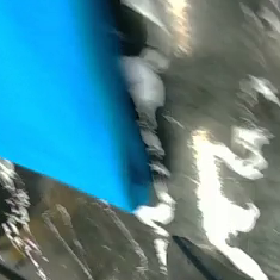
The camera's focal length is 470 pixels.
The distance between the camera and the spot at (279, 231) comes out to 16.9 cm.
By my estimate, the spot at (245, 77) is 13.9 cm from the camera.
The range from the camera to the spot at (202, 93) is 15.3 cm.
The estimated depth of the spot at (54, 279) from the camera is 38.6 cm.
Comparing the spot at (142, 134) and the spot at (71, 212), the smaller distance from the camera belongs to the spot at (142, 134).
